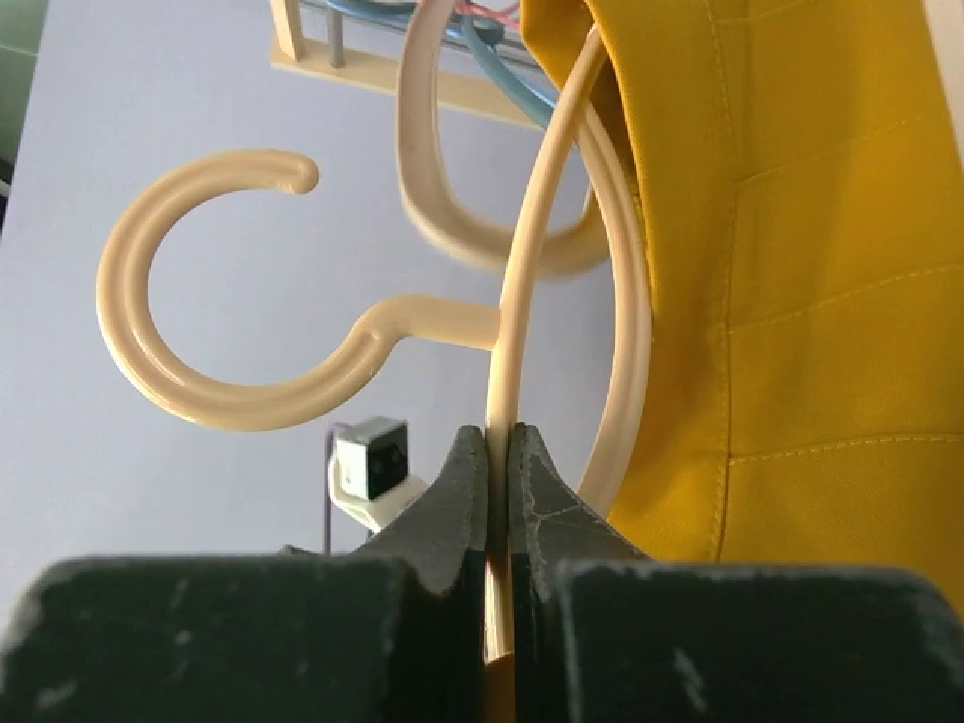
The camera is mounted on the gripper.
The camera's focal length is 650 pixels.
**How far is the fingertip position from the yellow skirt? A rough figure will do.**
10 cm

